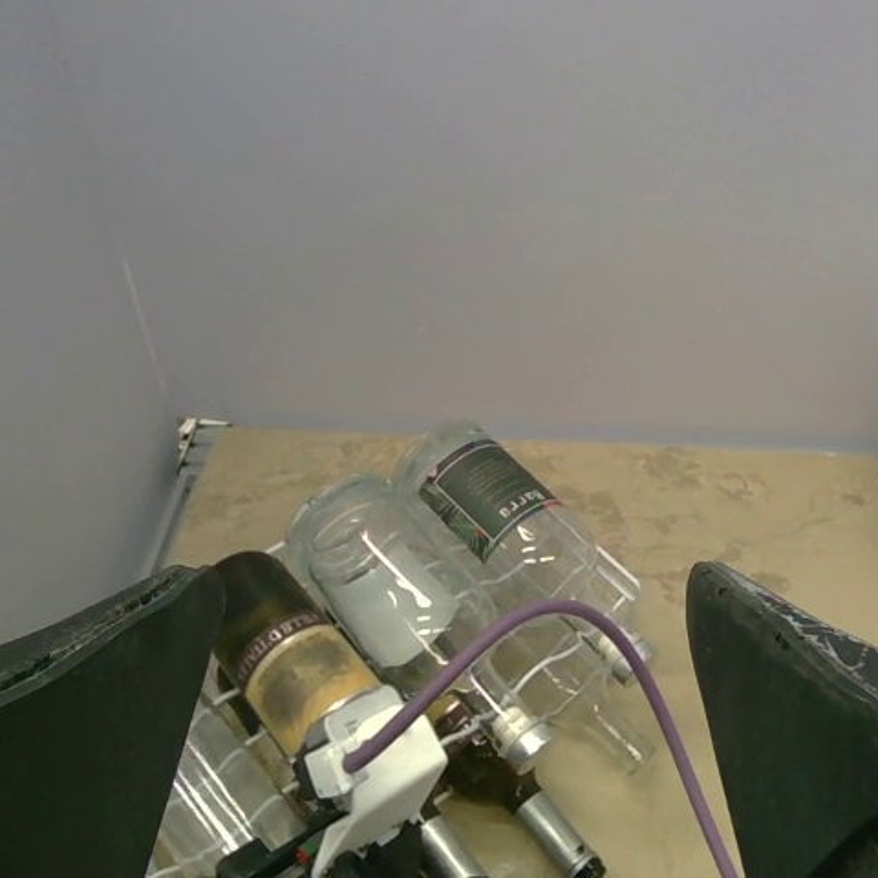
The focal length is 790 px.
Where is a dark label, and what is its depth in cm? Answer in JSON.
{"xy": [481, 492], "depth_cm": 56.9}
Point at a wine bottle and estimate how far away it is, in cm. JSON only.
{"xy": [520, 529], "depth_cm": 55.5}
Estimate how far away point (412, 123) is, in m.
0.653
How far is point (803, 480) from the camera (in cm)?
86.2
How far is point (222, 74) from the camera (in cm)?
62.8
